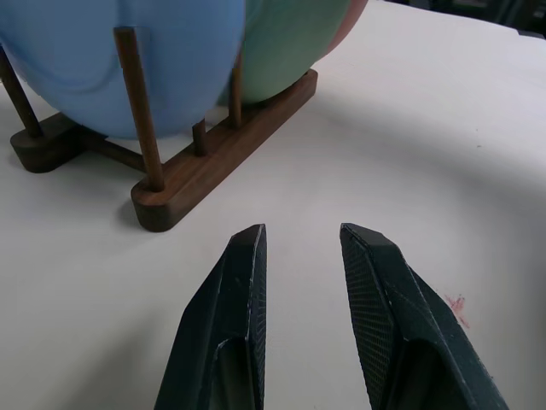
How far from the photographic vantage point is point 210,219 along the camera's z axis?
0.654 feet

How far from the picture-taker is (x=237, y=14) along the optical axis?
143mm

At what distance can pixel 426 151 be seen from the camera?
266 mm

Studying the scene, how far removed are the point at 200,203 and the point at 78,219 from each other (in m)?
0.069

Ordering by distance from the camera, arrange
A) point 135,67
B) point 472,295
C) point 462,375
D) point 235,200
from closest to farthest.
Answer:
point 462,375 → point 135,67 → point 472,295 → point 235,200

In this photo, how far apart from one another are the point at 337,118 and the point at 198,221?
0.165m

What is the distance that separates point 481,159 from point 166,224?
244 mm

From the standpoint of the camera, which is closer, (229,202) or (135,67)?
(135,67)

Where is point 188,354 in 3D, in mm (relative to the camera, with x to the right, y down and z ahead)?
(-15, 26, 58)

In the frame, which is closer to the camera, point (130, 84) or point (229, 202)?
point (130, 84)

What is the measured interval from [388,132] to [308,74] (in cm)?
8.8

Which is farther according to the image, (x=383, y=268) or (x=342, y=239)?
(x=342, y=239)

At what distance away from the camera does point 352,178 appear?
0.235 meters

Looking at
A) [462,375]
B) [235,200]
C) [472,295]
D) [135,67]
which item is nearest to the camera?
[462,375]

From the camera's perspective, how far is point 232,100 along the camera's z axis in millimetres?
219

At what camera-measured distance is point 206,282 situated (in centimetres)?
7.1

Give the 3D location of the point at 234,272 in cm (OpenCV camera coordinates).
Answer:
(-0.8, 1.4, 7.2)

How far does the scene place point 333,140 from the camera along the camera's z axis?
26.9cm

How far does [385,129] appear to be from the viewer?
287 mm

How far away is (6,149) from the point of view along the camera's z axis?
0.748 ft

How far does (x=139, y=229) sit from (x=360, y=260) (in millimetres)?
146

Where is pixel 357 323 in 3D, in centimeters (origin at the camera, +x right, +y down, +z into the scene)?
(2.1, 2.9, 8.3)
